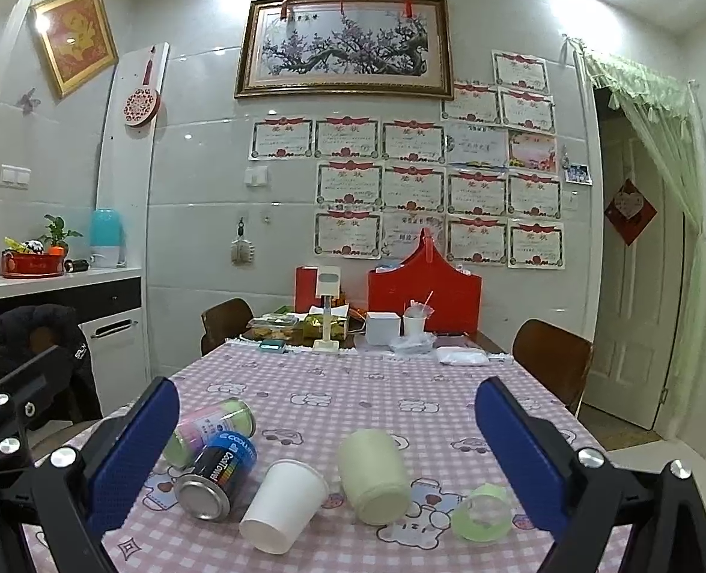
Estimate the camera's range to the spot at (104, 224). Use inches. It's about 57.2 inches away.
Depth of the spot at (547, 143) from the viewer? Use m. Maybe 1.427 metres.
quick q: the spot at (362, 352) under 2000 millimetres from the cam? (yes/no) Yes.
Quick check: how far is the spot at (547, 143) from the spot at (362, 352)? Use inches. That's roughly 49.4 inches.
